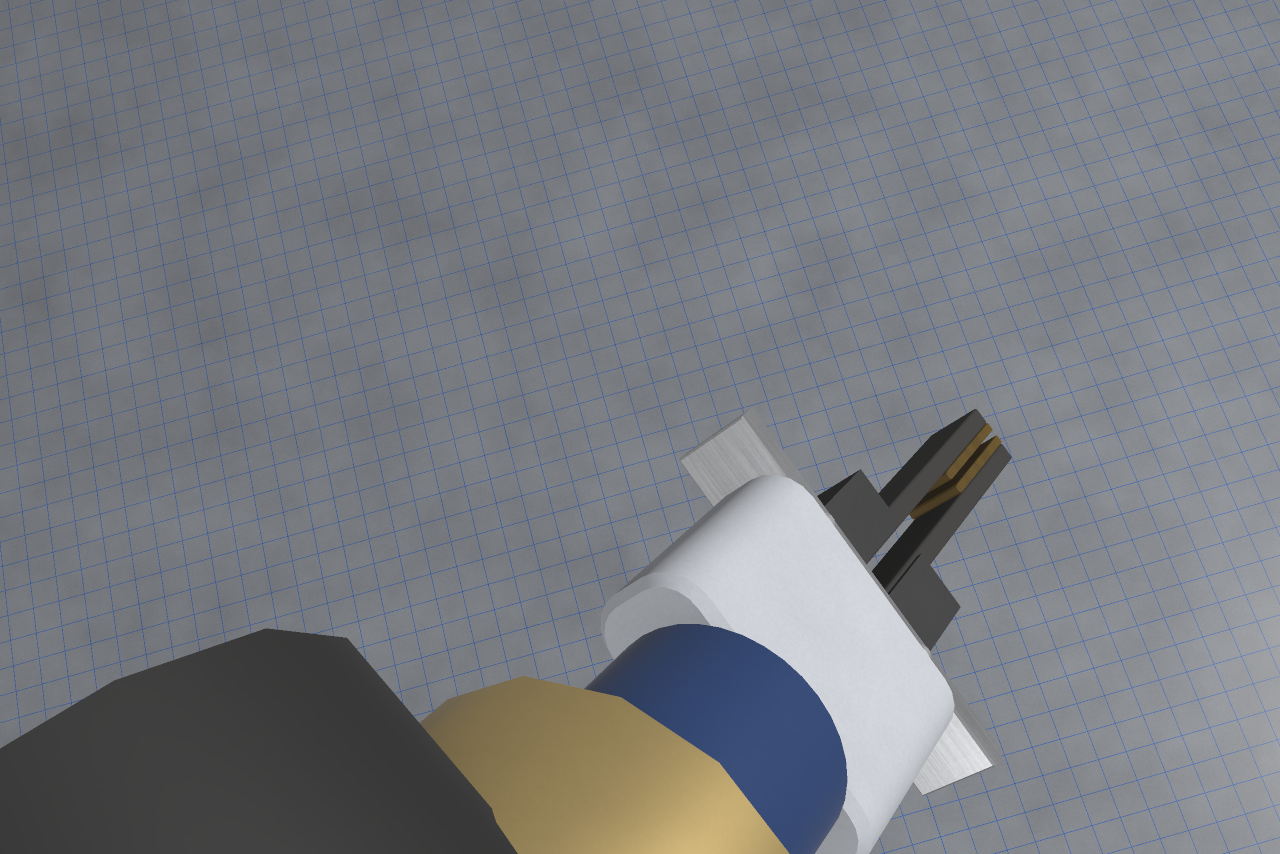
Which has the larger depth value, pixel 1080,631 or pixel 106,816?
pixel 1080,631

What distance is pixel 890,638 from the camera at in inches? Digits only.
11.6

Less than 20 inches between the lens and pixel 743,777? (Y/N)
Y

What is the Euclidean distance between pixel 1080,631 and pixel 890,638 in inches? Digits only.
18.3

